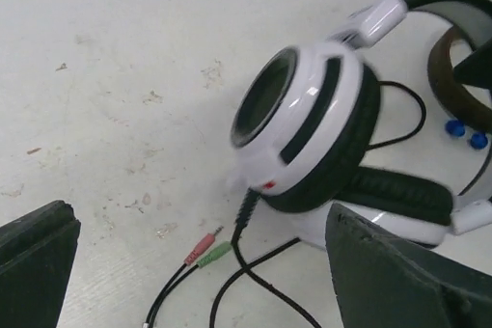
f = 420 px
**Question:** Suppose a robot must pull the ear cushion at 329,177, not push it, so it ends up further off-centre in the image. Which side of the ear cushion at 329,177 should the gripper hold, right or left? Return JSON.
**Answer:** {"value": "right"}

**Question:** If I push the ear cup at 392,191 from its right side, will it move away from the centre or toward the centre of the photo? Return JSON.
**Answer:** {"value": "toward the centre"}

